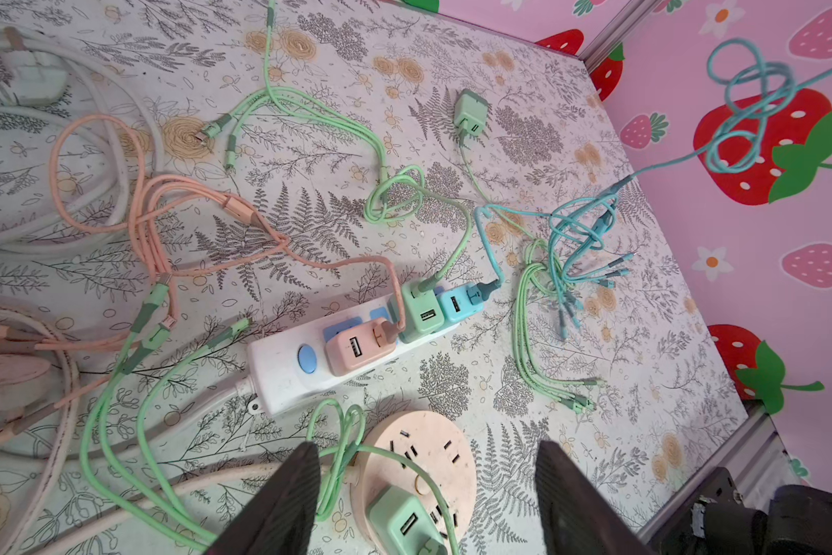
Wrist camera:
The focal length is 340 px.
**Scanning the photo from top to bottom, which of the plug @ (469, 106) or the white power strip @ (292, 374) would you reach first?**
the plug

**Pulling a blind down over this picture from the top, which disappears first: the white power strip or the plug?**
the plug

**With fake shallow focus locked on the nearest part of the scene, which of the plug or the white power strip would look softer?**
the plug

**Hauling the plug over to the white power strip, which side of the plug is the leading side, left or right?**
left

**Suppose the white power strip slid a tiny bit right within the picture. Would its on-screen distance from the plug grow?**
no

